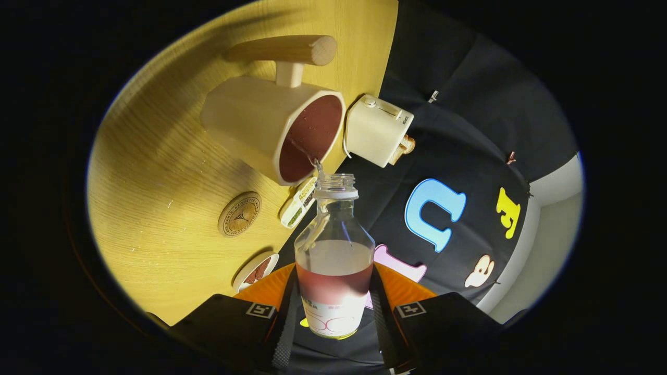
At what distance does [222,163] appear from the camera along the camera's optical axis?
16.1 cm

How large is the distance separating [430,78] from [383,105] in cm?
60.2

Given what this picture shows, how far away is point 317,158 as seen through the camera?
15.9cm

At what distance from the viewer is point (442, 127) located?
779mm

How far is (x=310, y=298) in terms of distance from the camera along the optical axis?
0.348ft

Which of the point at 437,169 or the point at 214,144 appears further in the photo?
the point at 437,169

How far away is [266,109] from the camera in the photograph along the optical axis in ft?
0.264

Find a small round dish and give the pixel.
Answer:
(256, 271)

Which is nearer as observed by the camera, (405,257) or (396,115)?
(396,115)

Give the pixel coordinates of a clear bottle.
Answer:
(334, 260)

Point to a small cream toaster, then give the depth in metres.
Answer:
(378, 129), 0.372 metres

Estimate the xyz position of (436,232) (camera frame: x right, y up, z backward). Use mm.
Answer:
(433, -192, -656)

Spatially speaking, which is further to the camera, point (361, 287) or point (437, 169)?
point (437, 169)

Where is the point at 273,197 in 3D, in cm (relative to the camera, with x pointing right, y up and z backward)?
(-12.6, -0.6, -31.2)

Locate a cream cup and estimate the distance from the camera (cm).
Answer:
[273, 127], 8.1 cm

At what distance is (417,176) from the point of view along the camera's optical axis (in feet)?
2.336

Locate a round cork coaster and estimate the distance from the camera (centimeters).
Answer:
(239,214), 22.5 centimeters

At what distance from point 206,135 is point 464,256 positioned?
39.97 inches

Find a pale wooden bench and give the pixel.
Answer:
(156, 172)

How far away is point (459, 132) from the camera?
29.75 inches

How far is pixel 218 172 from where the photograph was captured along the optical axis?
0.528ft

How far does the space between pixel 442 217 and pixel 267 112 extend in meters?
0.801

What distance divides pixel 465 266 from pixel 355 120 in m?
0.921
